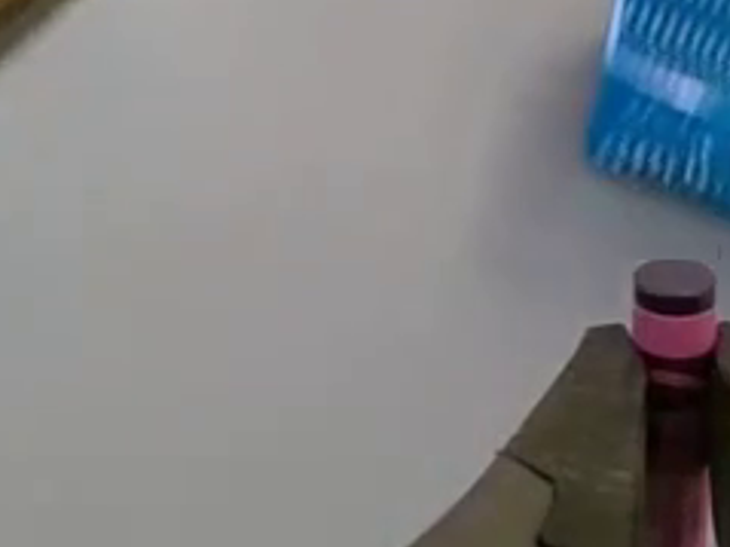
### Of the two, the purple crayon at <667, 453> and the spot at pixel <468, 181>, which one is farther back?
spot at pixel <468, 181>

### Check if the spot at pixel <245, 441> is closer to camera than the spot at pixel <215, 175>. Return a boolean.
True

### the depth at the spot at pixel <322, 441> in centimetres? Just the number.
30.7

